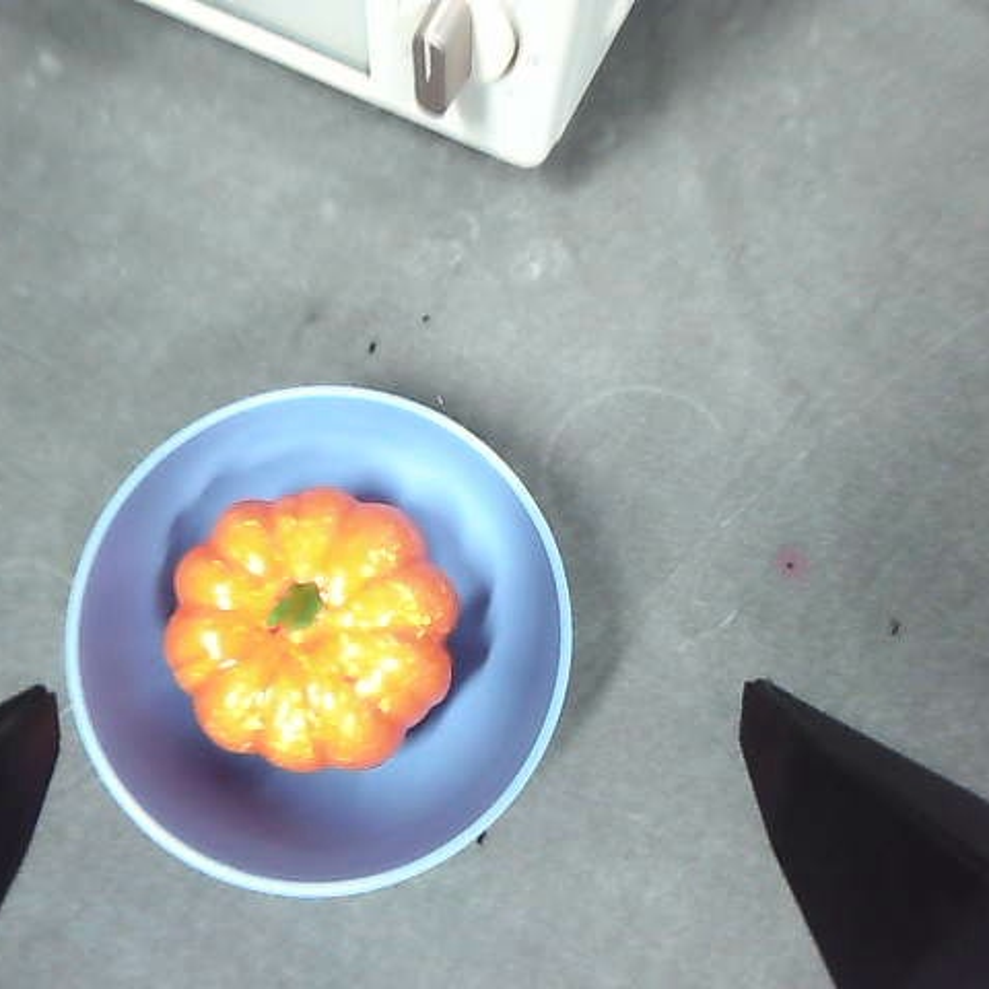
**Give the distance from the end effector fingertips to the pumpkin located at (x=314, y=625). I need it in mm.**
127 mm

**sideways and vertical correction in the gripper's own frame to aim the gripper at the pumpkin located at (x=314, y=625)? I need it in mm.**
left: 23 mm; down: 51 mm

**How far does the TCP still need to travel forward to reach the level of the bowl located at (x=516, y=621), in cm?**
14.1 cm

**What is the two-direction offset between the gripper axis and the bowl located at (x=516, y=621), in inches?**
right: 1.4 in; down: 2.5 in

